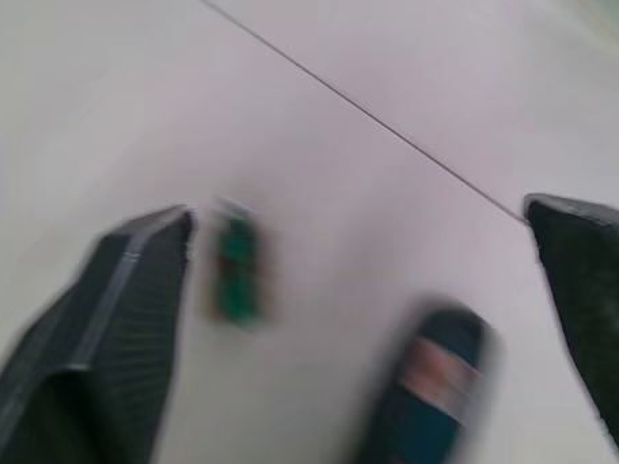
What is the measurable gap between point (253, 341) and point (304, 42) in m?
0.150

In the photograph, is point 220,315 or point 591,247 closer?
point 591,247

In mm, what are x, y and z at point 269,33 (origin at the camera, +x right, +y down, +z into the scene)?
(-20, -100, 262)

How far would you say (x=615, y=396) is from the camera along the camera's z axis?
0.074 meters

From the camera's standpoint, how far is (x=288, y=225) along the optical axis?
0.219m

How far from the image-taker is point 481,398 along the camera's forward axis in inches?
7.59

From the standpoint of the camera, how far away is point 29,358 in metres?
0.063

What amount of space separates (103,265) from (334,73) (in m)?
0.206

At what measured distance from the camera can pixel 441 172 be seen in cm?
24.1

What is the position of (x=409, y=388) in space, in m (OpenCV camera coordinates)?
(0.033, 0.052, 0.181)

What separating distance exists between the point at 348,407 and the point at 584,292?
127 mm

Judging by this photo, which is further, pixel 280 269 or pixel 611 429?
pixel 280 269

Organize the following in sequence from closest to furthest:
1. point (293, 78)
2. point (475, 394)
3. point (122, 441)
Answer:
point (122, 441) < point (475, 394) < point (293, 78)

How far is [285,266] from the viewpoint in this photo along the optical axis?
211 mm

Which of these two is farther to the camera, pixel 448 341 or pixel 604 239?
pixel 448 341

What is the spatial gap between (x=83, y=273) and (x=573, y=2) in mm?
320

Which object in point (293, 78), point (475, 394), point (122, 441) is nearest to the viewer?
point (122, 441)

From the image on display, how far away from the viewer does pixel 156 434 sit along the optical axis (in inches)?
3.11

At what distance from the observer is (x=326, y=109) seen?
248mm

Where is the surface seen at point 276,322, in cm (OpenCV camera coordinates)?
(-1.2, 3.3, 20.1)

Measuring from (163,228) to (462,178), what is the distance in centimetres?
18.2

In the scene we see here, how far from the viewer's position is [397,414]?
17.8cm

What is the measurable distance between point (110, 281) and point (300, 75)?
203 mm
